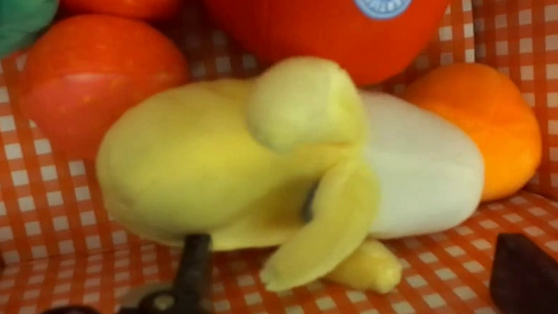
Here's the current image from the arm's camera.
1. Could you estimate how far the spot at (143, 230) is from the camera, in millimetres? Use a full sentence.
The depth of the spot at (143, 230) is 149 millimetres.
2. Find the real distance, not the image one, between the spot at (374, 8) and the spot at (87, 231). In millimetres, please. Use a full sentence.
Measured in 3D, the distance from the spot at (374, 8) to the spot at (87, 231) is 140 millimetres.
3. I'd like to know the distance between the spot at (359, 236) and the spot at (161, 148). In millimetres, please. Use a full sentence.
The distance separating the spot at (359, 236) and the spot at (161, 148) is roughly 57 millimetres.
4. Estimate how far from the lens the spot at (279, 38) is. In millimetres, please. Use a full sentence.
The distance from the camera to the spot at (279, 38) is 141 millimetres.
